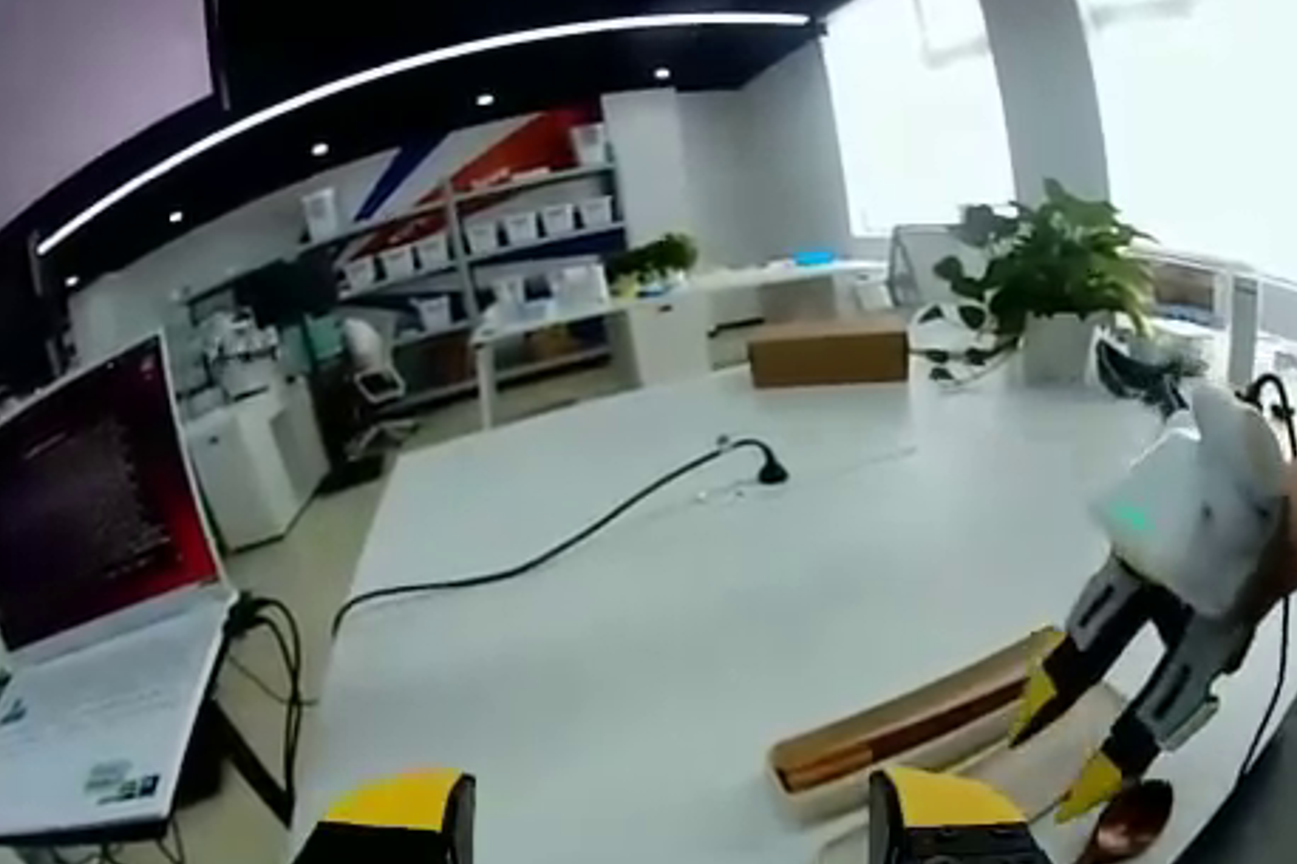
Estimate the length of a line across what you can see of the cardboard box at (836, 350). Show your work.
Actual span: about 29.4 cm
Edges: (748, 355), (907, 347)
Span in pixels = sqrt((907 - 748)^2 + (355 - 347)^2) = 159 px
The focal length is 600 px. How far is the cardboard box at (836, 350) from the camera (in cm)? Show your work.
Distance from the camera = focal length * actual span / span in pixels = 600 * 29.4 / 159 = 110.9 cm
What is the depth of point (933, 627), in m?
0.442
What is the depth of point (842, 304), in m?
3.235
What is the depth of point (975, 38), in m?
2.430
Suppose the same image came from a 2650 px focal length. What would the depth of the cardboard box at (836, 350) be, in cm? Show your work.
Distance from the camera = focal length * actual span / span in pixels = 2650 * 29.4 / 159 = 490.0 cm
